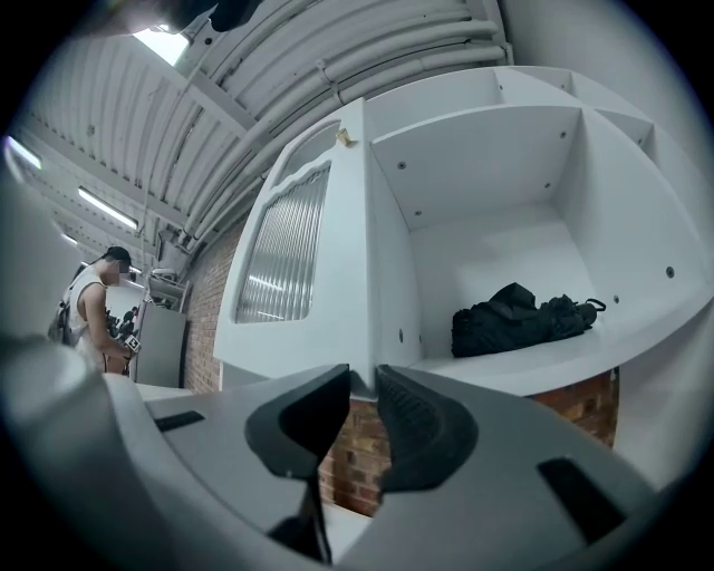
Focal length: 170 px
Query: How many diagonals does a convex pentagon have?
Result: Five diagonals
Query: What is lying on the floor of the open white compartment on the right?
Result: A bundled black fabric item
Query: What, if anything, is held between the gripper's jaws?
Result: The gripper isn't holding anything.
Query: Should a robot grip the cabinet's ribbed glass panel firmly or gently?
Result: Gently
Query: Estimate how far the door @ <291, 269> lies from pixel <331, 255> in the physical scene. Give it in mm. Reply in plain English.
Result: Roughly 76 mm.
